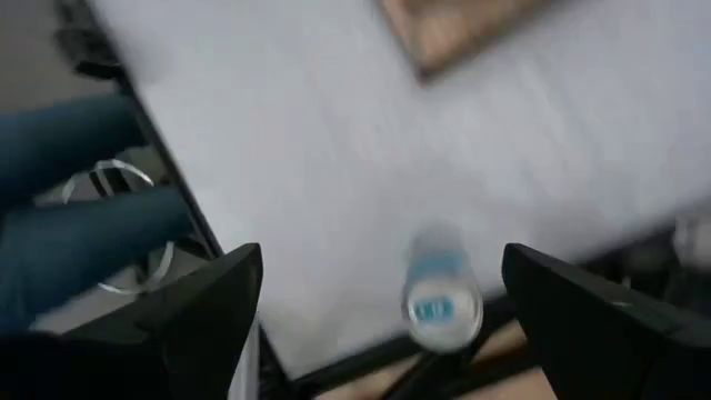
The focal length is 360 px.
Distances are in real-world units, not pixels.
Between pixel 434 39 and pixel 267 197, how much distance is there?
0.734ft

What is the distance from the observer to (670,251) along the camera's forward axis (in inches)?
11.63

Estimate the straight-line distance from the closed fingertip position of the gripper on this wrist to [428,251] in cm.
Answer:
25.3

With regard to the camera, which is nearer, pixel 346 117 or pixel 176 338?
pixel 176 338

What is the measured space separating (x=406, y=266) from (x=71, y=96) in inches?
60.97

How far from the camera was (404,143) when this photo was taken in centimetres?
34.9

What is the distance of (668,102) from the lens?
0.298 m

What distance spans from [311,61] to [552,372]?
0.339 metres

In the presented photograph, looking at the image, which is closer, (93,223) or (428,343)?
(428,343)

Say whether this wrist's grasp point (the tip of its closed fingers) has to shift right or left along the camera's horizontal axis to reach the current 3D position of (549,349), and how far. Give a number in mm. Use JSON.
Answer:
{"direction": "right", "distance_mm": 40}

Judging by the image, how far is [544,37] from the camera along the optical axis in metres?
0.315

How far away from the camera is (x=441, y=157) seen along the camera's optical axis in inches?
13.49

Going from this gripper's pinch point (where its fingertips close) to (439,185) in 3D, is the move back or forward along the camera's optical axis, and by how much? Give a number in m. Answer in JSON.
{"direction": "forward", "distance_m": 0.236}

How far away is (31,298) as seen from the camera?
1.843 ft

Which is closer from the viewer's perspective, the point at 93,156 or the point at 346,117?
the point at 346,117

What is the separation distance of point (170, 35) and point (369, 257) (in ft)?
1.058

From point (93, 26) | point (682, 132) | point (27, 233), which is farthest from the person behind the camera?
point (27, 233)

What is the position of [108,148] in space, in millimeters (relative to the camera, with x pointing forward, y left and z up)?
(662, 452, 97)

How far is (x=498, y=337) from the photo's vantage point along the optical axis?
329 mm

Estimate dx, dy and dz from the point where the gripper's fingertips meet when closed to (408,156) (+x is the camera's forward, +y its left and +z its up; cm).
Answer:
(24.0, -4.4, 6.2)

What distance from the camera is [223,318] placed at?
0.256 ft

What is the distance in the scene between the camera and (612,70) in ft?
1.003

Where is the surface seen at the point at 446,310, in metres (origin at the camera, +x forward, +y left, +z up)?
(0.232, -0.061, -0.071)

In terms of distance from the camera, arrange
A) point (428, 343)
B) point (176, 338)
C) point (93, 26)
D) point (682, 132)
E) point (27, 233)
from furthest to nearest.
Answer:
point (27, 233), point (93, 26), point (682, 132), point (428, 343), point (176, 338)

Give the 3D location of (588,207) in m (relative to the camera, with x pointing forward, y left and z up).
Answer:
(0.318, -0.210, -0.006)

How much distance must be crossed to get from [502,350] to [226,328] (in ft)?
1.040

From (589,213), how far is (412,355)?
211 millimetres
